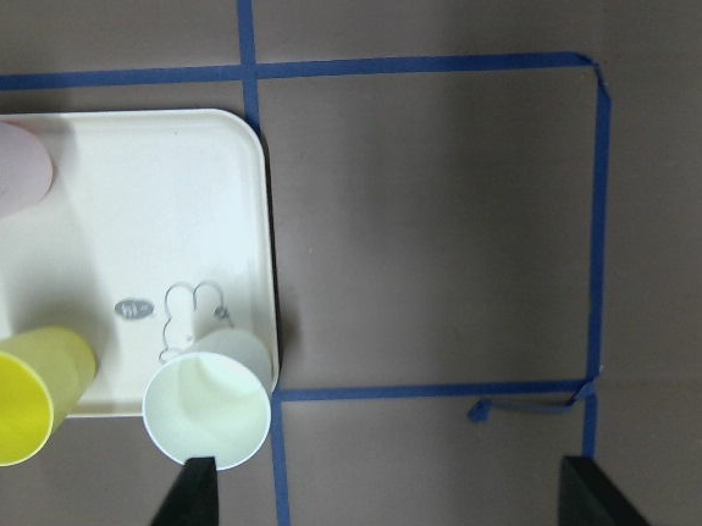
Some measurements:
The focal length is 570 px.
The estimated depth of the cream tray near (139, 215) from the camera is 16 in.
Point (590, 192) has a depth from the camera of 16 in.
Point (175, 106) appears at a camera distance of 15 in.
Looking through the camera, point (204, 46) is about 15 in away.
Point (109, 40) lies at roughly 15 in from the camera.
The camera is separated from point (477, 61) by 15 in.
